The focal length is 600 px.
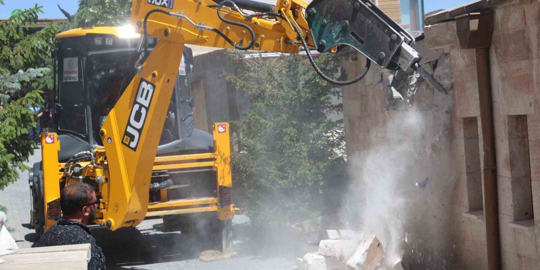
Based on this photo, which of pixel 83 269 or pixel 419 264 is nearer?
pixel 83 269

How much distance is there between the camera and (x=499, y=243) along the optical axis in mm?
5426

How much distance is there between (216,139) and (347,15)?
3997mm

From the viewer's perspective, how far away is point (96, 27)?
28.1 feet

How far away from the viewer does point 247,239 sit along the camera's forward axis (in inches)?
385

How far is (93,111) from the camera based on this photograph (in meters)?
8.51

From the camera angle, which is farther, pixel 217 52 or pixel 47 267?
pixel 217 52

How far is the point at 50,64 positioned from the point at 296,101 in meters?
4.18

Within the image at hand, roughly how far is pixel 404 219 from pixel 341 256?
2.89 feet

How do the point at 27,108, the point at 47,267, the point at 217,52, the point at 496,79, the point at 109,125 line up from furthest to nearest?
the point at 217,52 > the point at 27,108 > the point at 109,125 > the point at 496,79 > the point at 47,267

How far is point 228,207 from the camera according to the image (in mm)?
8375

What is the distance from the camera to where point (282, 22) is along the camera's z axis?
5.47 meters

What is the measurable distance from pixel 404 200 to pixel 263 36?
284cm

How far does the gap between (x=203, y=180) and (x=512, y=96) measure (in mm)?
4671

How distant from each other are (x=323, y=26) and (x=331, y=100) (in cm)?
480

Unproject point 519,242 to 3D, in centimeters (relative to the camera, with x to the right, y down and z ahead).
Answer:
(214, 92, 515)

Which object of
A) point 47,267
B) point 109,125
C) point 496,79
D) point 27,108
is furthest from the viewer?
point 27,108

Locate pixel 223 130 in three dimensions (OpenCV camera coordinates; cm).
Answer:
(-67, -6, 855)

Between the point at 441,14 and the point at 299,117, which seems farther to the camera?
the point at 299,117

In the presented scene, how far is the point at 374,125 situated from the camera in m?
8.13

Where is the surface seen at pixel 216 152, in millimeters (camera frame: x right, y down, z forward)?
(-757, 252, 8422)

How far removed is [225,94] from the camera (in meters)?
14.9

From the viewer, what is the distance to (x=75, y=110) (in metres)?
8.45
